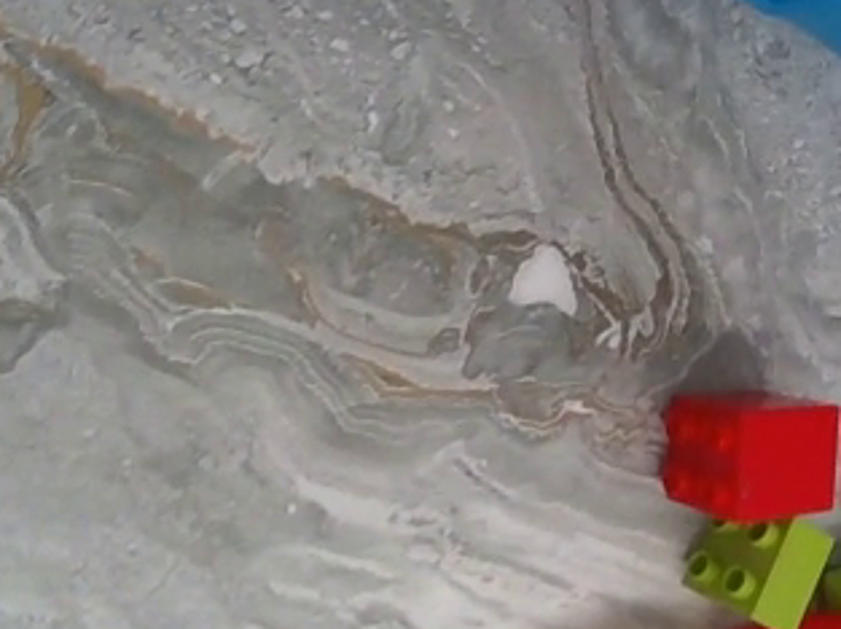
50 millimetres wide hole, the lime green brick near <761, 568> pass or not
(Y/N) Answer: Y
